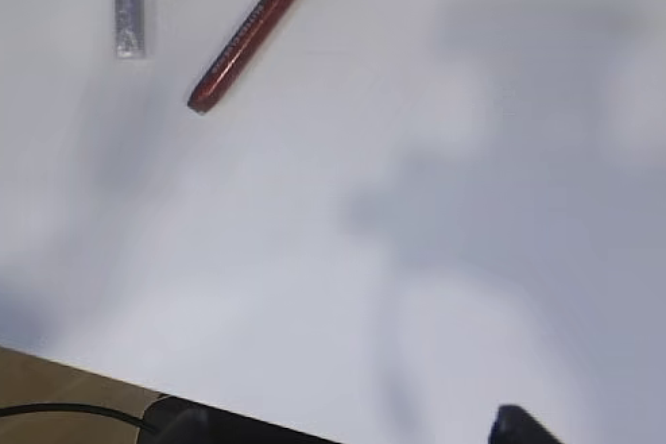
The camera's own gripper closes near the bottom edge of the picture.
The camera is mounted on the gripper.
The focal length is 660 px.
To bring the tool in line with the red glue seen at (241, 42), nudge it left.
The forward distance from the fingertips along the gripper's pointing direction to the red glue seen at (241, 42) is 29.7 cm.
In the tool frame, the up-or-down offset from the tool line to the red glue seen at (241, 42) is 4.3 cm up.
